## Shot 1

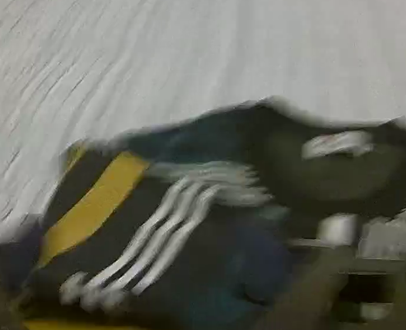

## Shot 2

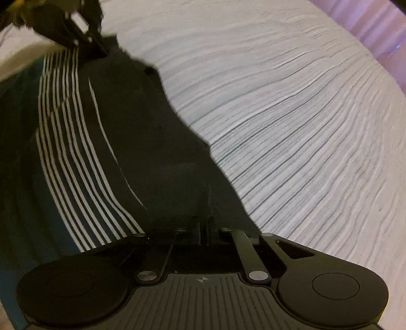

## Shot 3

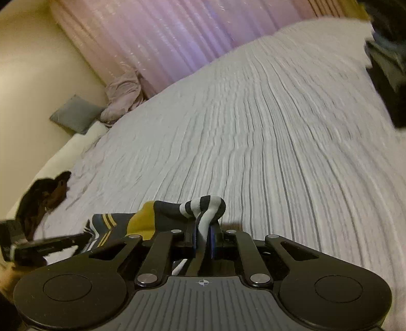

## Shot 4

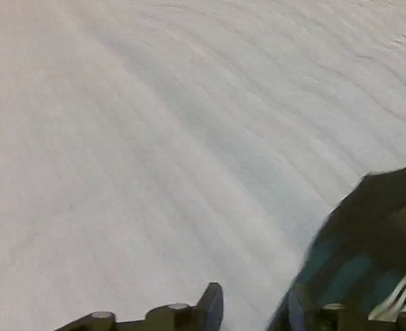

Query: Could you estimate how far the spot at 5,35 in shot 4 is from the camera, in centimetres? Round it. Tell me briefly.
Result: Roughly 46 cm from the viewpoint.
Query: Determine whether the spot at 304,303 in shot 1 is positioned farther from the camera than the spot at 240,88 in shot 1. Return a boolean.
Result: false
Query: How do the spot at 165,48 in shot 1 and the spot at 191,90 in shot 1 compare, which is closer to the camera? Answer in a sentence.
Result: The spot at 191,90 in shot 1 is the nearer one.
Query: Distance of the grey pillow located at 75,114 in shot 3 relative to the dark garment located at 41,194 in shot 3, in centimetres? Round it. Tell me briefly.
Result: Roughly 118 cm.
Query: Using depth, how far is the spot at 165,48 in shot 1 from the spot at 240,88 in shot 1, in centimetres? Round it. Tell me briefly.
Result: approx 12 cm
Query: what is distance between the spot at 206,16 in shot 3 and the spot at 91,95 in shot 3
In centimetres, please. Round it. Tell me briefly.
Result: About 152 cm apart.
